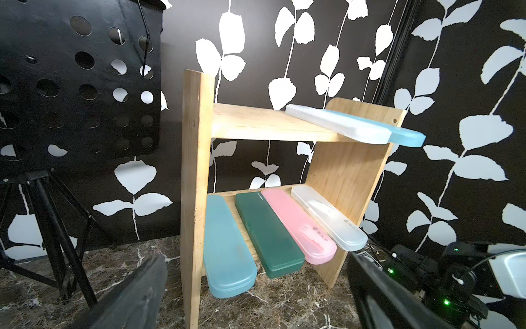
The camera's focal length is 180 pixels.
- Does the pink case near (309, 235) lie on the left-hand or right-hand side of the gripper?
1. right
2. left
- 1. right
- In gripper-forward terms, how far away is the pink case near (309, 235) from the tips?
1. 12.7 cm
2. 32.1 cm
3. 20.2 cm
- 3. 20.2 cm
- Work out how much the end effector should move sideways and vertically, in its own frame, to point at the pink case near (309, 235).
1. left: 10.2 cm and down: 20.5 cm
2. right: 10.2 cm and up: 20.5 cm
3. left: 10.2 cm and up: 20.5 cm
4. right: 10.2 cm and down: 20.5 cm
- 4. right: 10.2 cm and down: 20.5 cm
